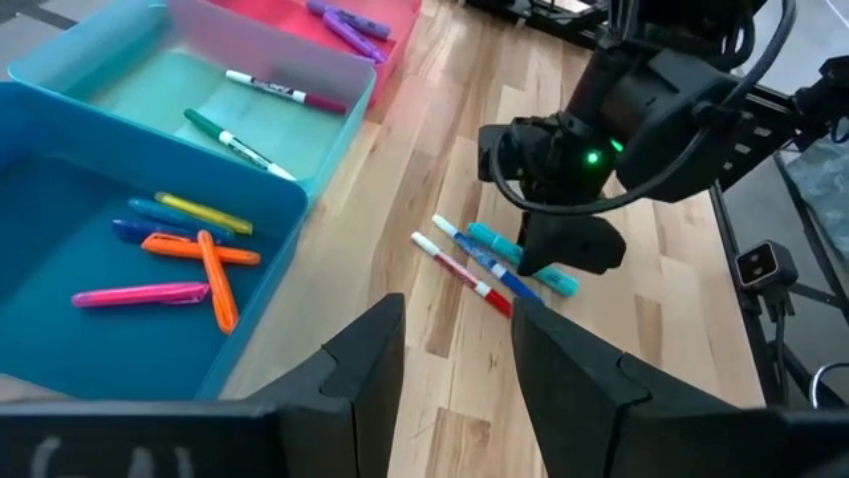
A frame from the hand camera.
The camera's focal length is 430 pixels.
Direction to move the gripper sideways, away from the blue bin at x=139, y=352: right.
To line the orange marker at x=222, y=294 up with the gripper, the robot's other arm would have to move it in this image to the right.
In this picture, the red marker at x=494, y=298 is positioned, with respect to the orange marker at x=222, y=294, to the right.
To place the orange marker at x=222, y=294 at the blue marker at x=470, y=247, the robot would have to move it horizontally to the right in the image.
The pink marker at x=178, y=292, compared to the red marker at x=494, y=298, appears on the left side in the image.
